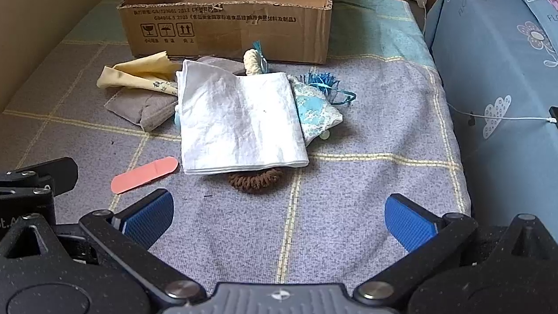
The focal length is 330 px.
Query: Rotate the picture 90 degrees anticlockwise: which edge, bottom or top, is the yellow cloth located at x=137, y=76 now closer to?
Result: bottom
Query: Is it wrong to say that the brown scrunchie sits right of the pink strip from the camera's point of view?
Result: no
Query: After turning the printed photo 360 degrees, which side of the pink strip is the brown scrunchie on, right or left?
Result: right
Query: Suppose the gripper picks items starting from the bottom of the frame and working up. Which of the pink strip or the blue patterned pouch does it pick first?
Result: the pink strip
